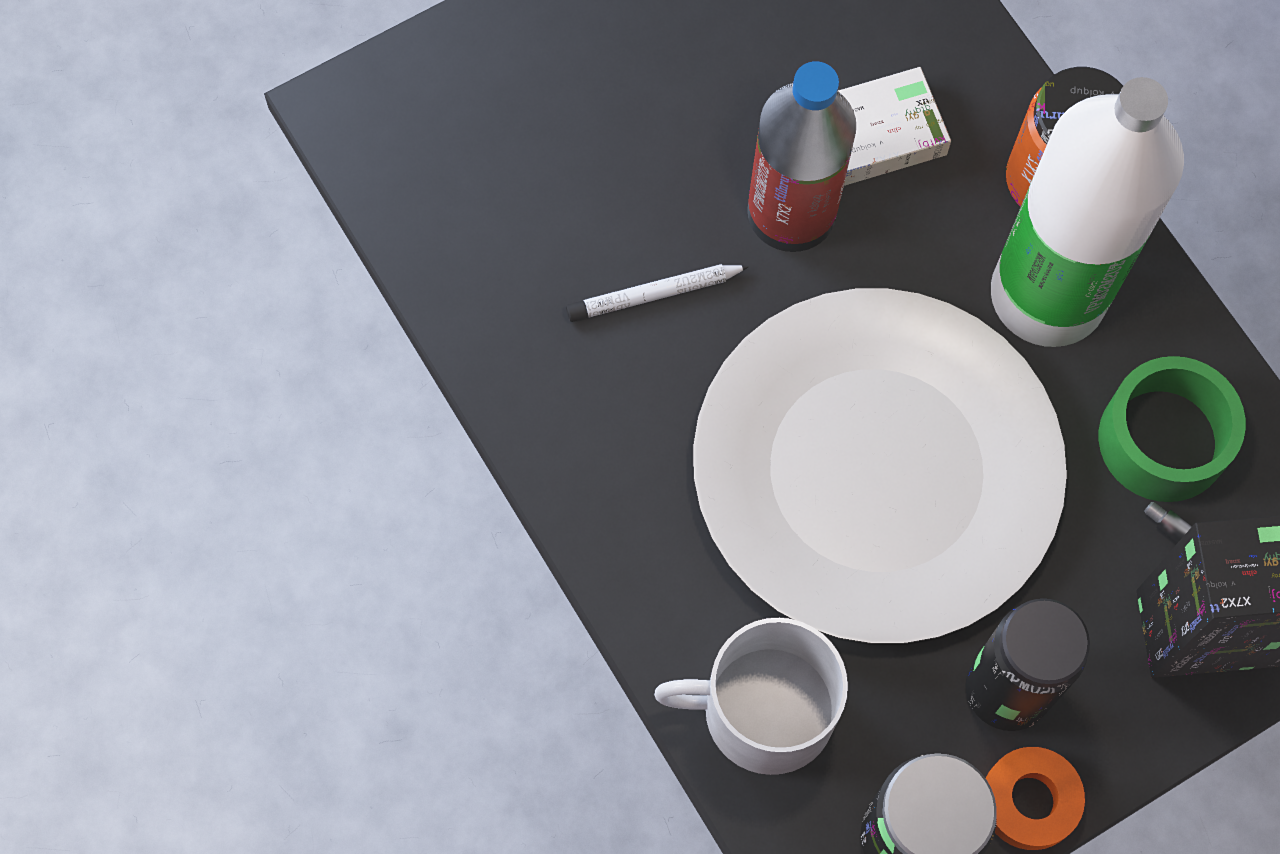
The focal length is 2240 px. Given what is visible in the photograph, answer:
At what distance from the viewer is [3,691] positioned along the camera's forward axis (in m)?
2.436

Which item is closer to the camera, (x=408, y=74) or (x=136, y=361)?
(x=408, y=74)

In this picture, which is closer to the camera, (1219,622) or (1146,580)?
(1219,622)

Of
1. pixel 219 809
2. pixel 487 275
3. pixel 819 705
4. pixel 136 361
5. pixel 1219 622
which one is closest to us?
pixel 1219 622

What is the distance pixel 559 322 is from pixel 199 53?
1192 mm

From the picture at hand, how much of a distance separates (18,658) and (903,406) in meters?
1.219

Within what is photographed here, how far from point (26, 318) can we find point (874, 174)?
49.13 inches

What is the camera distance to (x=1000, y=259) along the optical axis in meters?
1.638

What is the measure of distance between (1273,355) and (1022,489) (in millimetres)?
1084

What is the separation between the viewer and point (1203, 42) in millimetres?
2718

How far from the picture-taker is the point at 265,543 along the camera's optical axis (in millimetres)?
2495

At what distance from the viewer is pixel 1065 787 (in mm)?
1535

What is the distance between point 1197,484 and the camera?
5.214ft

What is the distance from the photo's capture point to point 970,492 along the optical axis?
1.619 meters

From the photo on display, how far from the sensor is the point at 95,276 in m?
2.596

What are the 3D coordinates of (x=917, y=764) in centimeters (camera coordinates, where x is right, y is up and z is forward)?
(17.8, -21.7, 143.7)

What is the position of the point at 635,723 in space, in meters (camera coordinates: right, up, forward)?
(-0.005, -0.322, 2.435)
